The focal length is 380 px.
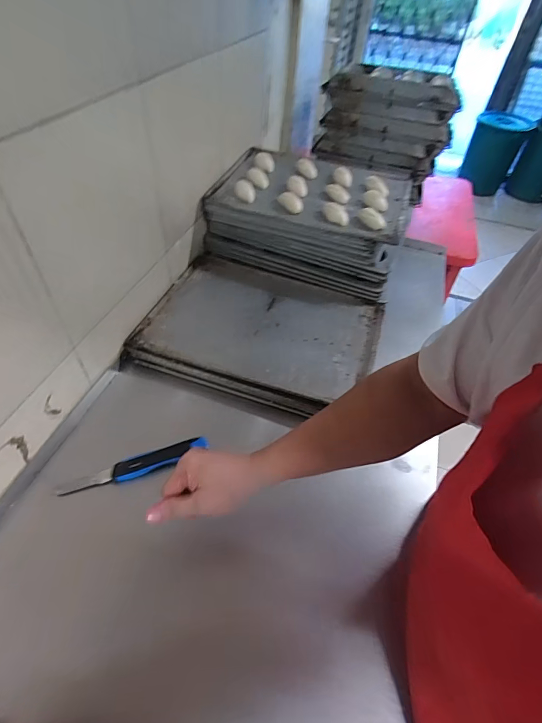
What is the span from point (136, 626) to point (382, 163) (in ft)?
4.818

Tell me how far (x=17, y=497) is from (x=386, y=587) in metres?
0.557

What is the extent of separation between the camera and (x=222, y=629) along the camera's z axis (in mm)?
501

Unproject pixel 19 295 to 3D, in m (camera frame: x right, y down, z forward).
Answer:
(-0.325, -0.085, 0.486)

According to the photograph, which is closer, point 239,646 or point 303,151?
point 239,646

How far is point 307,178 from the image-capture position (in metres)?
0.983

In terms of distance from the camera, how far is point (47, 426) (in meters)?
0.601

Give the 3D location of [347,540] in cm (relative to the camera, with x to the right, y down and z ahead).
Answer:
(11.6, 27.1, 57.1)

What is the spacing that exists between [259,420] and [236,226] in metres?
0.485

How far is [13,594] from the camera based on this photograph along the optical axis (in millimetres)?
494

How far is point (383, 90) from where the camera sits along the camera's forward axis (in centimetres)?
121.4

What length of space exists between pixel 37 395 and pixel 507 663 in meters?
0.617

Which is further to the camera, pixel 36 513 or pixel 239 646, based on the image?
pixel 36 513

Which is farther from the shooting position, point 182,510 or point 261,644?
point 261,644

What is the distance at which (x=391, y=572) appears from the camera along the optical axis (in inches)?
21.20

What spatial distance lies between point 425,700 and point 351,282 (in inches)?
28.43

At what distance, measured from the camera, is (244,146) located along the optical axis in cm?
118.5

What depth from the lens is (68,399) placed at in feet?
2.068

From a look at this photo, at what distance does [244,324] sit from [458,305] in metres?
2.125

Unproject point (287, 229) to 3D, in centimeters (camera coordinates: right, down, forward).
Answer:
(3.8, -30.1, 85.8)

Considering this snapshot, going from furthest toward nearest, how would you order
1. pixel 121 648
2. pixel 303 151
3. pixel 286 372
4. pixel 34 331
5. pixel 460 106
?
pixel 303 151 → pixel 460 106 → pixel 286 372 → pixel 34 331 → pixel 121 648

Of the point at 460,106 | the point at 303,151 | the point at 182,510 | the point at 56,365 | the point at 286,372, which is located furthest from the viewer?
the point at 303,151

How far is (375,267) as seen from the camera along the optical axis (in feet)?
2.784
